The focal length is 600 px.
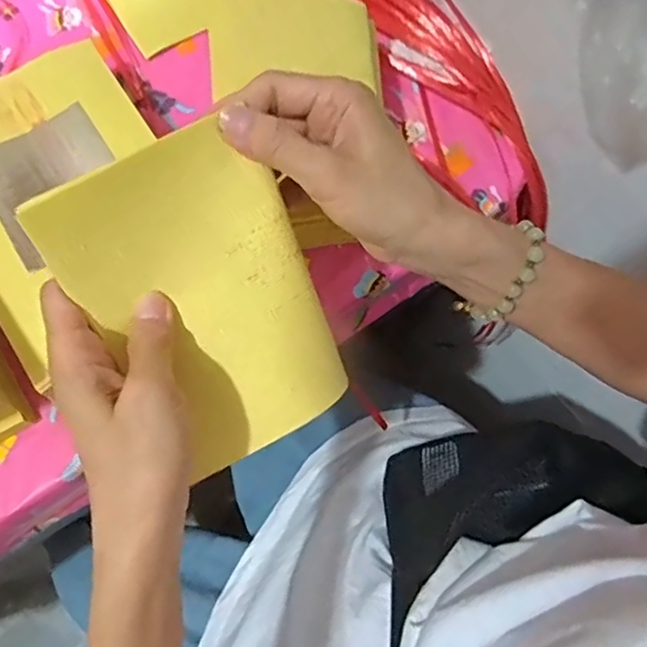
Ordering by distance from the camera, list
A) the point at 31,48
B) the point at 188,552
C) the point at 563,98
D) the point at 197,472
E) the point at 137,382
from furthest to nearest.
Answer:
the point at 188,552, the point at 31,48, the point at 563,98, the point at 197,472, the point at 137,382

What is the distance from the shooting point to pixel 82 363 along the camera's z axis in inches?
10.03

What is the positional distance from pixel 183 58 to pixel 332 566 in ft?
1.434

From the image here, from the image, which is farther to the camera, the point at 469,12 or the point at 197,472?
the point at 469,12

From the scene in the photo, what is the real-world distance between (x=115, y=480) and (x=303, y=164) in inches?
6.37

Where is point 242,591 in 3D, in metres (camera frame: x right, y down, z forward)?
(-0.073, 0.241, 0.529)

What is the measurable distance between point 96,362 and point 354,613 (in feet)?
0.954

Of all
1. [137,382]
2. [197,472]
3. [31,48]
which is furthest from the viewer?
[31,48]

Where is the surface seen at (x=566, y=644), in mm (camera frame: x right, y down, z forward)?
(115, 152, 284)

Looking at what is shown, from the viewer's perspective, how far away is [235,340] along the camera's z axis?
30.1 cm

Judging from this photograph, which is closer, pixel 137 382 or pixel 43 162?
pixel 137 382

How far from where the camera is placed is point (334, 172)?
0.275m

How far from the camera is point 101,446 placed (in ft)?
0.796

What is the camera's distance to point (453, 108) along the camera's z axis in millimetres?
493

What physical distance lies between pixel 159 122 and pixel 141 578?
1.204 ft

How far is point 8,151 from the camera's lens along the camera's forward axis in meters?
0.420

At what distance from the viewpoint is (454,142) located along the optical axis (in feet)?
1.614

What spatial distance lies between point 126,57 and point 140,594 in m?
0.436

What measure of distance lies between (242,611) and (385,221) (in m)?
0.396

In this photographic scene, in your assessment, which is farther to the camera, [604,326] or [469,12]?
[469,12]

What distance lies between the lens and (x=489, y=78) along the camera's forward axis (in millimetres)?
496

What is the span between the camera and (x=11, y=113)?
0.429 metres

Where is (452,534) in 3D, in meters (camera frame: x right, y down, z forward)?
(0.093, 0.152, 0.430)
